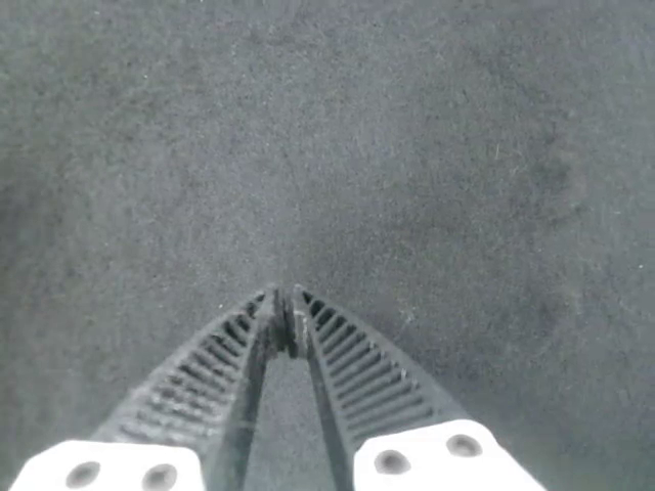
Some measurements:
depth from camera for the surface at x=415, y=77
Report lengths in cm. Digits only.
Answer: 16.4
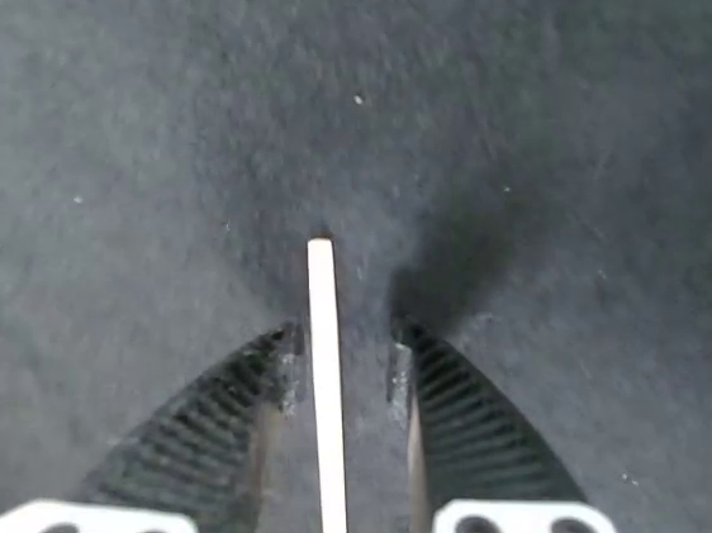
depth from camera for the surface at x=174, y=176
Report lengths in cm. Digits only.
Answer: 11.2
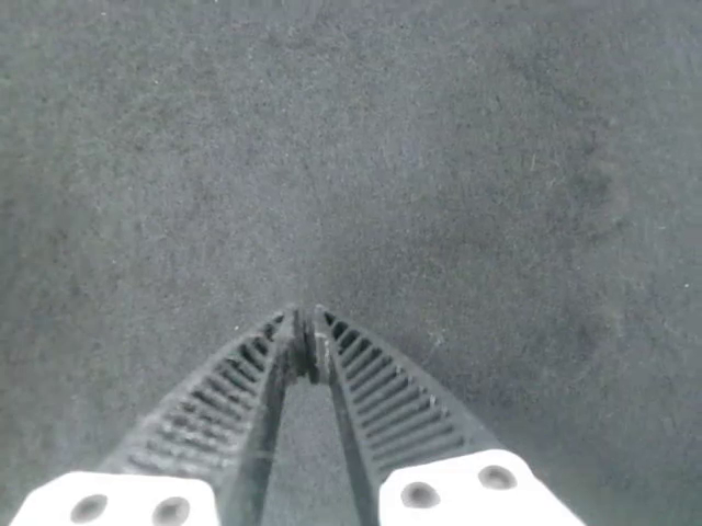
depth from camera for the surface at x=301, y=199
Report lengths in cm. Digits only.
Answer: 15.7
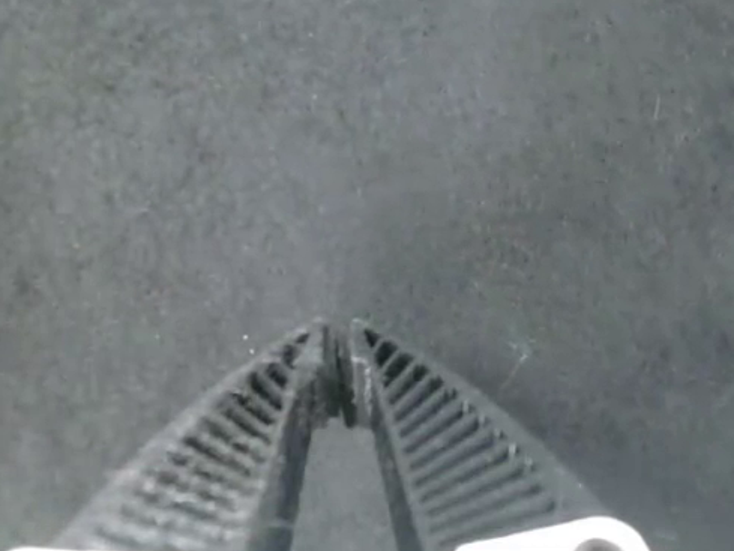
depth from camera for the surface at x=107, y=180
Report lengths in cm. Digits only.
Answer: 15.3
